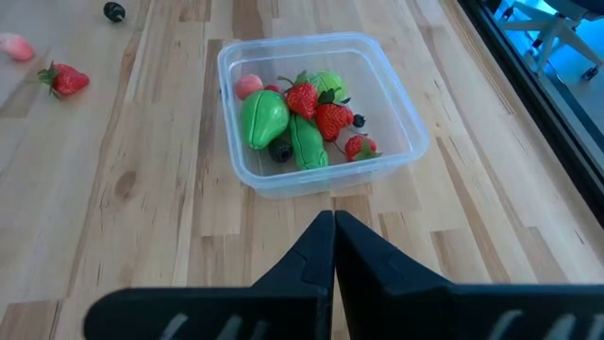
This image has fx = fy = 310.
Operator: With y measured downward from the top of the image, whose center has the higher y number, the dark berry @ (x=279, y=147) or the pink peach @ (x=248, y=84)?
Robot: the dark berry
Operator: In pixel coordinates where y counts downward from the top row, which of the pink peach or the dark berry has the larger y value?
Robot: the dark berry
